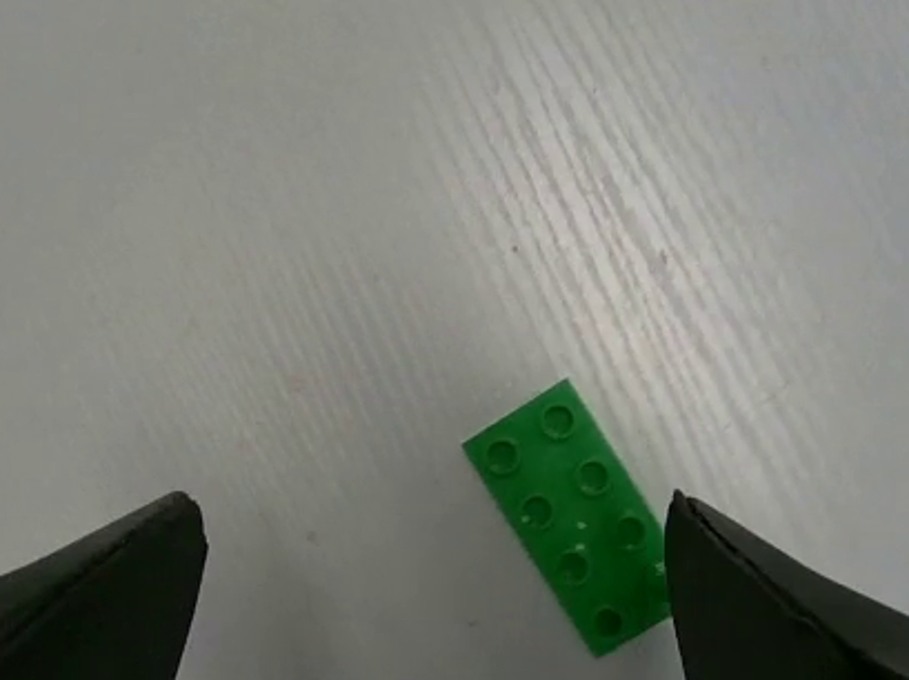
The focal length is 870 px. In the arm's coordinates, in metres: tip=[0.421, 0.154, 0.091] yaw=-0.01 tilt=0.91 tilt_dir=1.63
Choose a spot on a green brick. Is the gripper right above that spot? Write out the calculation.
Green brick: pixel (570, 518)
Spot straight below the gripper: (472, 490)
Gap right in the image ≈ 0.025 m
Gap up in the image ≈ -0.007 m
Image right, in the arm's axes = (cos(yaw), sin(yaw)) = (cos(-0.01), sin(-0.01)) = (1.000, -0.010)
Image up, in the arm's axes = (-sin(yaw), cos(yaw)) = (0.010, 1.000)
Move = gap right × image right + gap up × image up = 0.025 × (1.000, -0.010) + (-0.007) × (0.010, 1.000) = (0.025, -0.007) m
New position = tip + move = (0.421, 0.154) + (0.025, -0.007) = (0.446, 0.147) m
Distance to move = √(0.025² + (-0.007)²) = 0.026 m
Lined up (within 0.02 m)? 0.026 ≥ 0.02, so no
